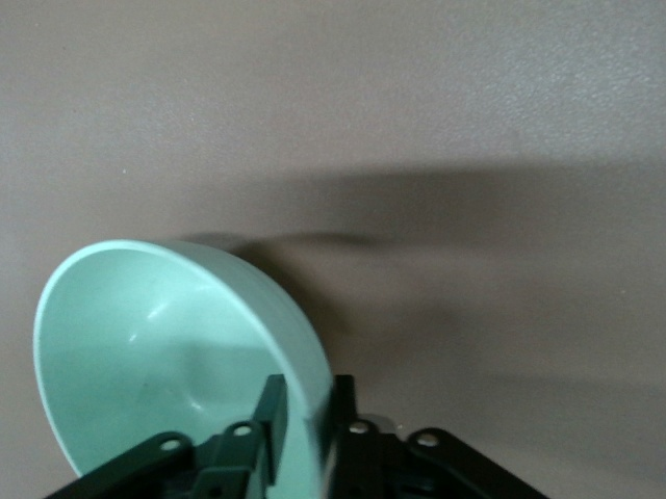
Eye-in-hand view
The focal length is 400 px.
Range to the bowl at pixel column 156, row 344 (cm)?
Roughly 18.9 centimeters
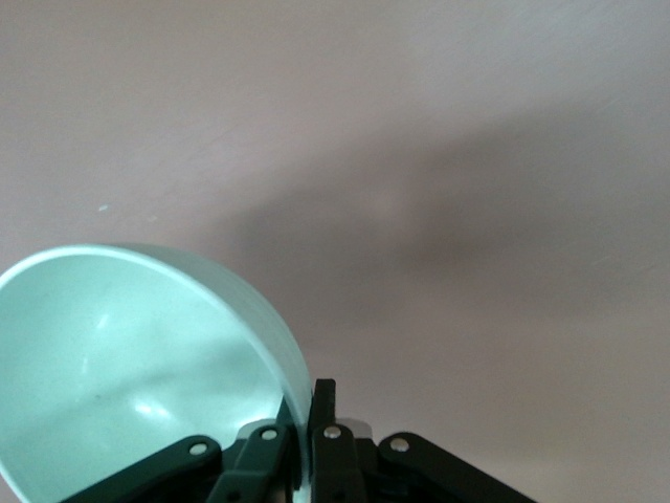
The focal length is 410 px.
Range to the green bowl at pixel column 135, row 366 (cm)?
Roughly 18.1 centimeters
